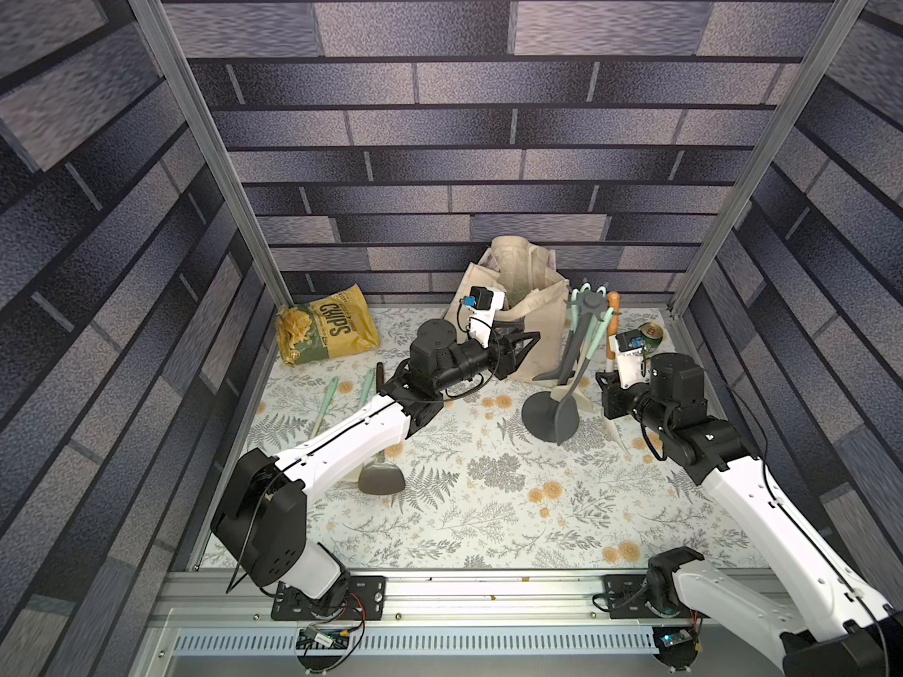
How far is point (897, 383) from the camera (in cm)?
63.5
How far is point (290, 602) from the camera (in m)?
0.750
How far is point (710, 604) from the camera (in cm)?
57.7
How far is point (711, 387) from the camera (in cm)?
111.4
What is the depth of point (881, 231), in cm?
65.4
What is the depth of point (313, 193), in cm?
99.4
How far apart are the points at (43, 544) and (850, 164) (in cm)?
136.7
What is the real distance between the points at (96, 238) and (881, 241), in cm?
122.0
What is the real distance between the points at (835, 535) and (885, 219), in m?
0.552
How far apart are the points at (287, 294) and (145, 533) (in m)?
0.709
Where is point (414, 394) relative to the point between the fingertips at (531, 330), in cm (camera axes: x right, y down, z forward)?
-19.2, 9.8, -10.9
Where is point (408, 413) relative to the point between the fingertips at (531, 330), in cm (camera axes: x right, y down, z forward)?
-19.6, 12.2, -14.2
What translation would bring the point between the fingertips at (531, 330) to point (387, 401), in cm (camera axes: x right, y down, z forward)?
-22.7, 10.6, -13.5
